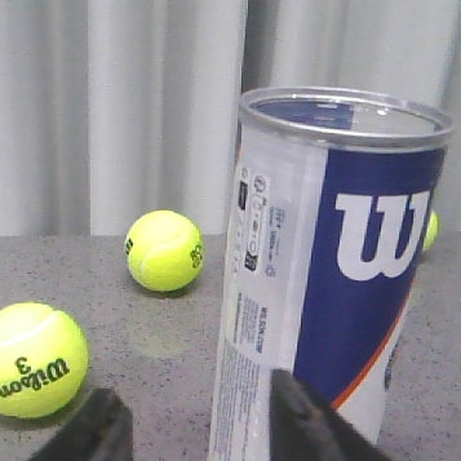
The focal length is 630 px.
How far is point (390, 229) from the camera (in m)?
0.21
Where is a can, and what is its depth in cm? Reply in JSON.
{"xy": [338, 164], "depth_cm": 19.7}
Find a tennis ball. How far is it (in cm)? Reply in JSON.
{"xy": [29, 354], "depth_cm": 35.2}
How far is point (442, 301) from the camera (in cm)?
55.6
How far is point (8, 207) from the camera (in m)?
0.62
